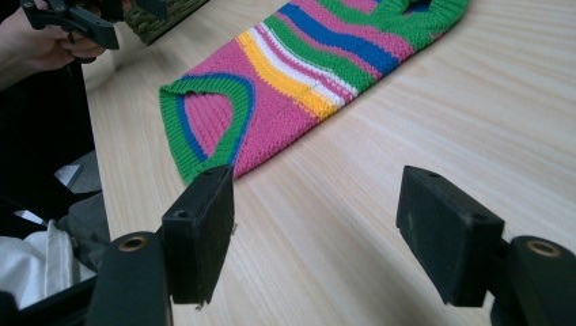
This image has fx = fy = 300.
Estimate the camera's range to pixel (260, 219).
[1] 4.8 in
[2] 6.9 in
[2]
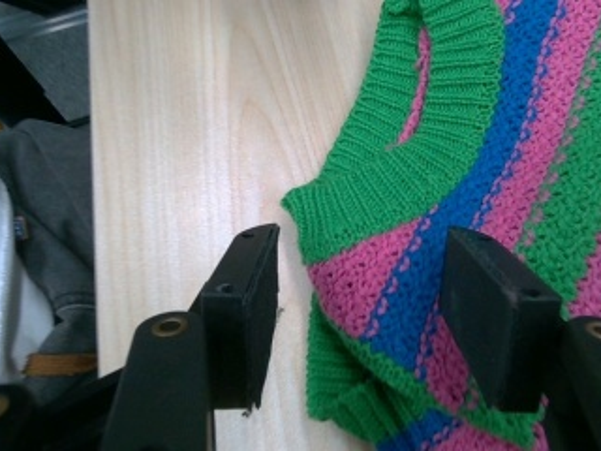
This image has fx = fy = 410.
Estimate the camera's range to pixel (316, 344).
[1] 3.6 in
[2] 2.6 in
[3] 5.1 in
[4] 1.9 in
[3]
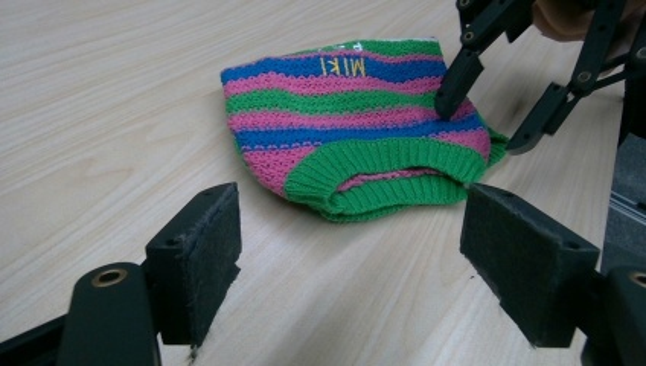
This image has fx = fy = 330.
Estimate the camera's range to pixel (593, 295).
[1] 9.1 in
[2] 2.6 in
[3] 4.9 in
[2]
